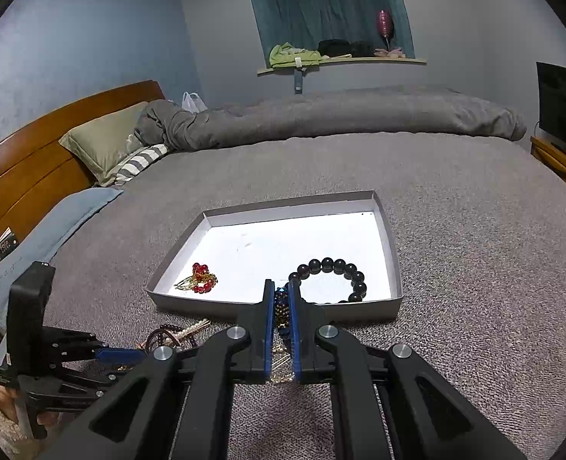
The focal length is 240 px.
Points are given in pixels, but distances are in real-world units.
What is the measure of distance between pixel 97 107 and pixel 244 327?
159.5 cm

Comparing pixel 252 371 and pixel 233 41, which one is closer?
pixel 252 371

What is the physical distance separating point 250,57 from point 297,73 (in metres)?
0.497

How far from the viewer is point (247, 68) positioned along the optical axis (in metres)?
1.862

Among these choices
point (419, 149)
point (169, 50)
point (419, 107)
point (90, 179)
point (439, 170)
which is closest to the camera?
point (439, 170)

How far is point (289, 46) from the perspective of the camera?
6.201ft

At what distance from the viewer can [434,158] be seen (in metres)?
0.458

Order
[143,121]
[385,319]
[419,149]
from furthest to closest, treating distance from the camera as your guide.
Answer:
[143,121]
[419,149]
[385,319]

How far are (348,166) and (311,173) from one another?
88 mm

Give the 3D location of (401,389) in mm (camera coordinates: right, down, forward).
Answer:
(35, 46, 50)

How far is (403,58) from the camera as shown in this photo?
1490 mm

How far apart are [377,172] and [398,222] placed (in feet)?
0.598

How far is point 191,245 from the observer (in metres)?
0.359

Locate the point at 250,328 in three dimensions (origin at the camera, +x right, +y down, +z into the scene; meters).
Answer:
(-0.012, 0.037, 0.082)

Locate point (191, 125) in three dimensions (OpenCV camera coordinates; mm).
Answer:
(-424, -486, 951)

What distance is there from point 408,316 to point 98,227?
0.777 meters

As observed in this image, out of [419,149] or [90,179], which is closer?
[419,149]

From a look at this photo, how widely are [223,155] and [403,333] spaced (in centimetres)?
77.3

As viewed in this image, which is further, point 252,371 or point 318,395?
point 318,395

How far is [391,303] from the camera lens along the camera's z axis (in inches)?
6.97

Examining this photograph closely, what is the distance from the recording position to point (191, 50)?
1757 mm

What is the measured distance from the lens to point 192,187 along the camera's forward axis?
1.986ft

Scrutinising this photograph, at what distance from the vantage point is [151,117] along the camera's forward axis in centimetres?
100.4
